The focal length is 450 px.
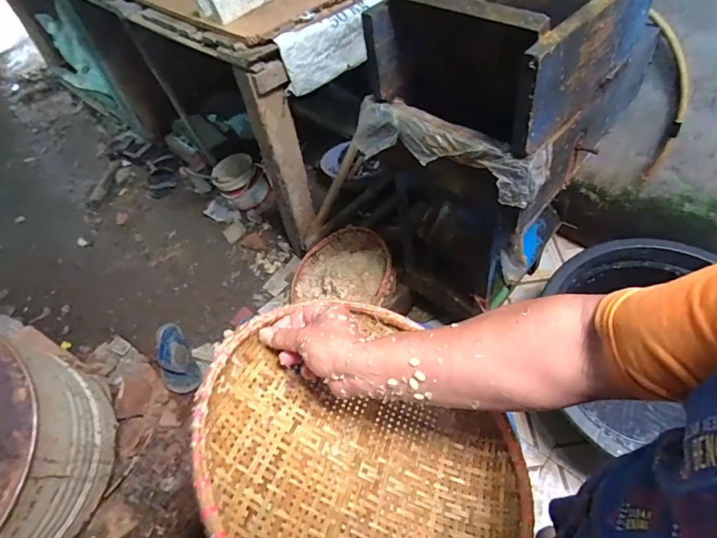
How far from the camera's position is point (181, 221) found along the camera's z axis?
1960mm

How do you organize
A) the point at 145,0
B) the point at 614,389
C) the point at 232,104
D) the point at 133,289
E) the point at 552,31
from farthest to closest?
the point at 232,104 → the point at 133,289 → the point at 145,0 → the point at 552,31 → the point at 614,389

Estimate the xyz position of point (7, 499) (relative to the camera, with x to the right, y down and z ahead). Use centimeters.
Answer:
(-63.2, 41.6, 87.3)

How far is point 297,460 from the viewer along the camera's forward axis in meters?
0.476

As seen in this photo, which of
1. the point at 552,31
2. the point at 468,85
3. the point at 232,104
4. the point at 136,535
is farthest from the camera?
the point at 232,104

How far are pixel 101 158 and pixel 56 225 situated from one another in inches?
17.11

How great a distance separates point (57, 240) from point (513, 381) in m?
2.113

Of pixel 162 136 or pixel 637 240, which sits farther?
pixel 162 136

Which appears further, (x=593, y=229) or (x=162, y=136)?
(x=162, y=136)

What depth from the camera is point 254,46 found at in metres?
1.118

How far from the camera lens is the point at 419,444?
1.790ft

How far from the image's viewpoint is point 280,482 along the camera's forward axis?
1.481ft

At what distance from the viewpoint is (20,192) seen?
215.9cm

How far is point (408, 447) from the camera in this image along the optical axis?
53.9 cm

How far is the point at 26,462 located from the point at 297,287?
86.4cm

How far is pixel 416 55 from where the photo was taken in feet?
2.800

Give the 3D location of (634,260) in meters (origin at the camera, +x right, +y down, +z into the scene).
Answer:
(0.845, -0.026, 1.303)

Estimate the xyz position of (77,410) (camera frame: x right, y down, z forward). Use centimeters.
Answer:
(-66.4, 33.4, 112.7)

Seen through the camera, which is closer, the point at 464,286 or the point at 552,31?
the point at 552,31

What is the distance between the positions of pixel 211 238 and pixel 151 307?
34.8cm

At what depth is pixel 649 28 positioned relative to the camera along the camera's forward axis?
950 millimetres

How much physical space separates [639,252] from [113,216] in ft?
6.775

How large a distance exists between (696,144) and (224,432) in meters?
1.292
